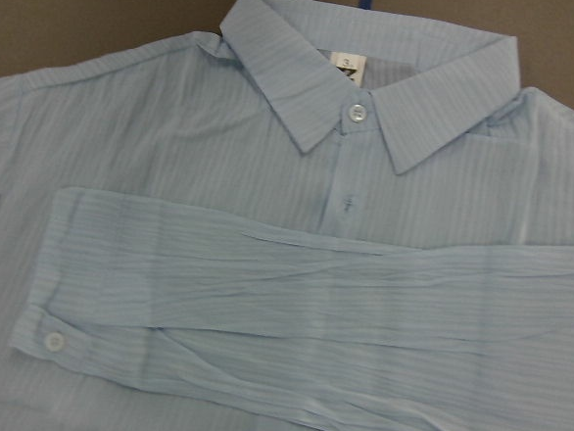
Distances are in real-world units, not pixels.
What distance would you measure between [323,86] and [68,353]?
0.815 ft

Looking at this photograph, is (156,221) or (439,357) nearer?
(439,357)

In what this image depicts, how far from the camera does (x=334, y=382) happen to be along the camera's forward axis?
27.6cm

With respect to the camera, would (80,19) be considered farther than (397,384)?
Yes

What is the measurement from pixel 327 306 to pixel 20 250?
0.701 ft

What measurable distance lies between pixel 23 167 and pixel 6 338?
12.0 cm

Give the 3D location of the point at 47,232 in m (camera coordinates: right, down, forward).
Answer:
(-0.165, 0.012, 0.314)

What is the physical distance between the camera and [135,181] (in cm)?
31.8

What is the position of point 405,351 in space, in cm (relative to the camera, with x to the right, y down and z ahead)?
(7.3, 8.4, 27.9)

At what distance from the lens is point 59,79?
1.119 feet

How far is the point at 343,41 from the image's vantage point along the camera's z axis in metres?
0.332

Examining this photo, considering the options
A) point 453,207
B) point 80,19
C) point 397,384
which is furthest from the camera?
point 80,19

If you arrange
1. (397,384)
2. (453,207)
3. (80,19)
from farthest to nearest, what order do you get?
(80,19) > (453,207) > (397,384)

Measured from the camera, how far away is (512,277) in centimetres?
28.6

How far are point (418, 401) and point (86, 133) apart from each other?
0.946ft

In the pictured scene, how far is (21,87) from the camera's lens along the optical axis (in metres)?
0.342

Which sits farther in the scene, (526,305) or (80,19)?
(80,19)

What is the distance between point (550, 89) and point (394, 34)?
116 mm

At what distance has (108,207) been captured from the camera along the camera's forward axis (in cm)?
31.5

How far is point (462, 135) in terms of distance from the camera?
311 mm

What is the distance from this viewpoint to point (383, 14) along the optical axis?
0.336m

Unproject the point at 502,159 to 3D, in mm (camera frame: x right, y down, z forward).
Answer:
(145, -38, 304)

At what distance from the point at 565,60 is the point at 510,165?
93 millimetres
